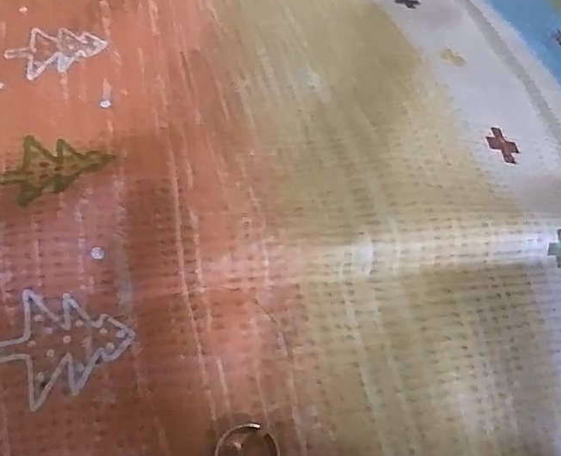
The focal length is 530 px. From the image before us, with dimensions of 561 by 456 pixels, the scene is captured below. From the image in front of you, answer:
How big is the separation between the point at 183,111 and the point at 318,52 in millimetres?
76

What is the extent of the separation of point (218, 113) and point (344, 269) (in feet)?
0.251

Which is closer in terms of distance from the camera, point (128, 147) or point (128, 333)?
point (128, 333)

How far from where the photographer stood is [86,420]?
127 mm

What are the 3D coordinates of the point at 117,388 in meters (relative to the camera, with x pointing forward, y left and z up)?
(0.135, 0.045, -0.043)

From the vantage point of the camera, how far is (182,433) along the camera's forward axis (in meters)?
0.132

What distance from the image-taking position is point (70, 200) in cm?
16.2

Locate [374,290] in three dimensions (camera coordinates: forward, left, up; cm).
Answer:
(16.9, -3.1, -1.9)

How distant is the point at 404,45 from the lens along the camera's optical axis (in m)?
0.254

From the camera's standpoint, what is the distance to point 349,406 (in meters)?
0.147

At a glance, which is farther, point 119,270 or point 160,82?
point 160,82

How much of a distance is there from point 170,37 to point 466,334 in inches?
6.65

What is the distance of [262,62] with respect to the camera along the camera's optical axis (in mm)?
221

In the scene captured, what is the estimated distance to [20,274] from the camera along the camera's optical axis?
144 mm

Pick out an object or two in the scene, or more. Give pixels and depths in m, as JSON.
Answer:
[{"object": "striped bedspread", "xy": [280, 172], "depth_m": 0.186}]

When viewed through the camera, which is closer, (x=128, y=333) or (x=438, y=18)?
(x=128, y=333)

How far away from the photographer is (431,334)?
165mm

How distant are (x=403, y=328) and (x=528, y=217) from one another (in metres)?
0.085
